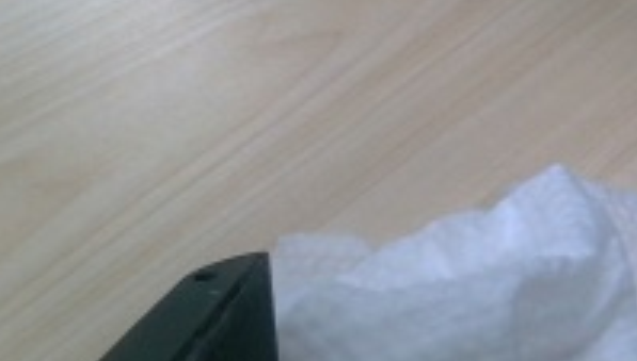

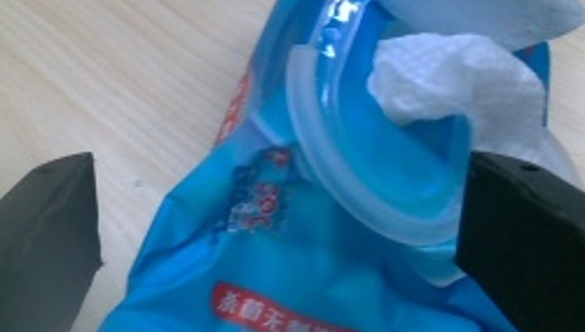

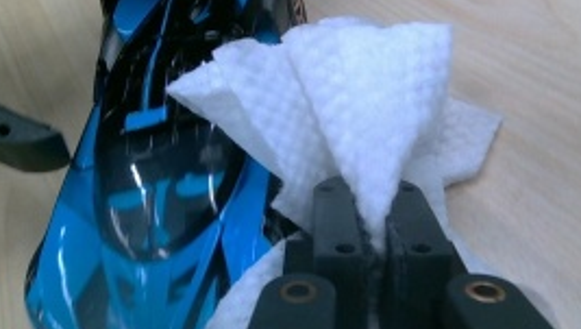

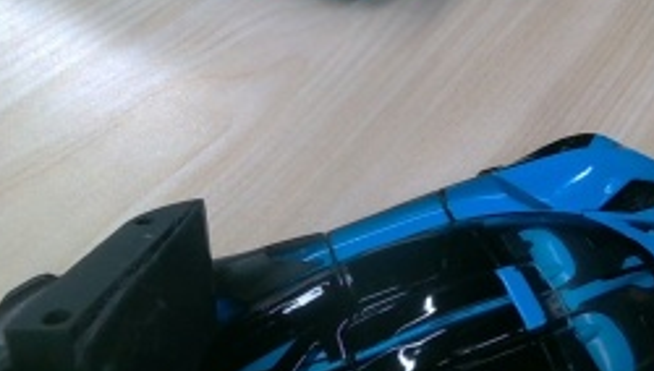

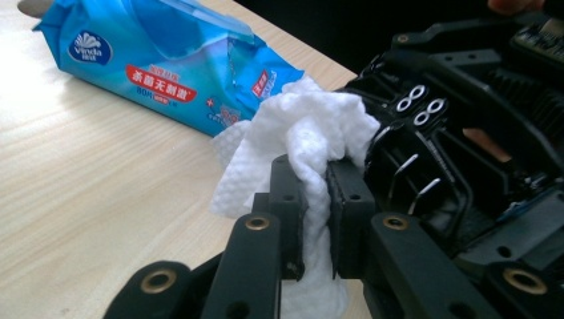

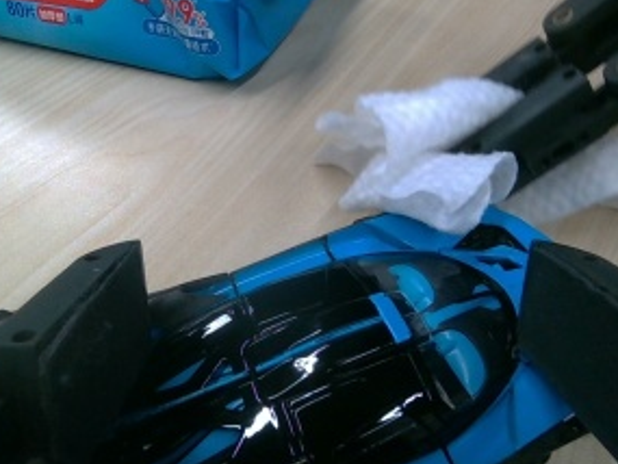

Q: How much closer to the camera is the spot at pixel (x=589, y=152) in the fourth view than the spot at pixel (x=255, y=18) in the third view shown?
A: 0.024 meters
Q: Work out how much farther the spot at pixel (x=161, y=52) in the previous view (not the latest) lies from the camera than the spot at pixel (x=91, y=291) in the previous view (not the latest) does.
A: 0.072 meters
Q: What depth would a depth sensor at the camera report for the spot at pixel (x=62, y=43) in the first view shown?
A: 0.211 meters
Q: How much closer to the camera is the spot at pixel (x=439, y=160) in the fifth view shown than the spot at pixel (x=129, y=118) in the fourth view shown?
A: 0.087 meters
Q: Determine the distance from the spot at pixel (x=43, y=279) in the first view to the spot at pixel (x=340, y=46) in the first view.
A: 0.097 meters
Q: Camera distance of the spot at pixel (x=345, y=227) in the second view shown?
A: 0.151 meters
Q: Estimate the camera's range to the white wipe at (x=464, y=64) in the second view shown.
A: 0.152 meters
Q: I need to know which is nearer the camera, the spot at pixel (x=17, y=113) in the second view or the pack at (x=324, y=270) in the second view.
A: the pack at (x=324, y=270) in the second view
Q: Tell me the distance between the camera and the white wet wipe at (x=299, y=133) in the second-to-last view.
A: 0.096 meters
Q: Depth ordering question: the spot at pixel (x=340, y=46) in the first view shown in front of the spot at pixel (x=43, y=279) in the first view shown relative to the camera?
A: no
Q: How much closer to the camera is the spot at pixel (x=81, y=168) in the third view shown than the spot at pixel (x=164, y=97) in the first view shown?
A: 0.071 meters
